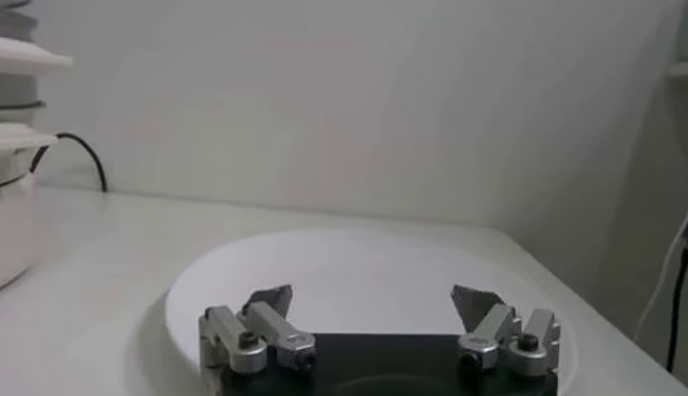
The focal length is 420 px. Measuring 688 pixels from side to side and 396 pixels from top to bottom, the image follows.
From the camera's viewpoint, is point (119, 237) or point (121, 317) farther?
point (119, 237)

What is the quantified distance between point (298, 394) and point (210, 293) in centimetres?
24.2

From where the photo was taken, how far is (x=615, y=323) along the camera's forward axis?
0.73 meters

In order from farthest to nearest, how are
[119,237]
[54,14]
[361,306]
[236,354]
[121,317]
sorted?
[54,14] > [119,237] > [361,306] > [121,317] > [236,354]

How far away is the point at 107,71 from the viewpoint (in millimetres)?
624

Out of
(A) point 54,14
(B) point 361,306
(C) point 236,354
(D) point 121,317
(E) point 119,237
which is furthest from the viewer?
(A) point 54,14

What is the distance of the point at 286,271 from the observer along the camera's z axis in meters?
0.43

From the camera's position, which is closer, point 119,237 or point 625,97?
point 119,237

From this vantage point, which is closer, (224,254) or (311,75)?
(224,254)

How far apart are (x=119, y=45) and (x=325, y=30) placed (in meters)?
0.30

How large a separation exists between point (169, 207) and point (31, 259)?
0.25 m

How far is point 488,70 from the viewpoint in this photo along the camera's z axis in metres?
0.62

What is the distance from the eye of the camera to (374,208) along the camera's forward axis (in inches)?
26.55

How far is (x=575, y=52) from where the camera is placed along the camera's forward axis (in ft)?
2.01

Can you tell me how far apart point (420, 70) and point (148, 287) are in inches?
18.11

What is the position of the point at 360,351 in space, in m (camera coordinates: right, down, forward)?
(0.006, 0.055, 0.151)

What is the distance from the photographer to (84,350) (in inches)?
11.48

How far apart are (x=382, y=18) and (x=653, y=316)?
2.151 ft

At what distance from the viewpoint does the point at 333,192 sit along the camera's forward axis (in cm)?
66.8

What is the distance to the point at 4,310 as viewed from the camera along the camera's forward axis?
0.33 metres

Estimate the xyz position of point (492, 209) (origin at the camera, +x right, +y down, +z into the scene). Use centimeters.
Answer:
(24.1, 1.9, 67.6)

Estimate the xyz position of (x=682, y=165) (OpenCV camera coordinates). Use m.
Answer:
(0.542, -0.052, 0.657)

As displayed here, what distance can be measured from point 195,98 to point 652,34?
686 millimetres
